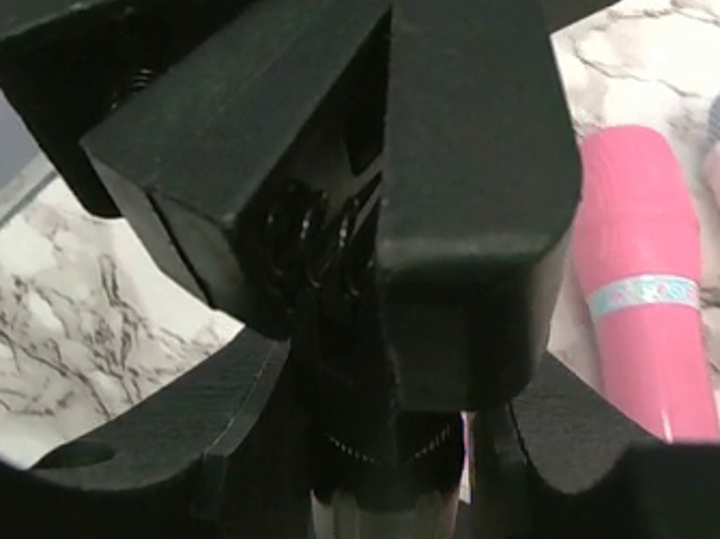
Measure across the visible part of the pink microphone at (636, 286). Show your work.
Real size ≈ 3.7 cm
Endpoints: (583, 293), (696, 280)
Size in pixels = √((696 − 583)² + (293 − 280)²) = 114 px
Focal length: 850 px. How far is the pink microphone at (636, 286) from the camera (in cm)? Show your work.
Depth = focal length × real size / size in pixels = 850 × 3.7 / 114 = 27.6 cm
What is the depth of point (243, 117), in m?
0.075
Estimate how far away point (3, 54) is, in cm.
7.8
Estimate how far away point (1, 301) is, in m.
0.290
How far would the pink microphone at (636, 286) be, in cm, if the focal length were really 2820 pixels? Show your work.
Depth = focal length × real size / size in pixels = 2820 × 3.7 / 114 = 91.5 cm
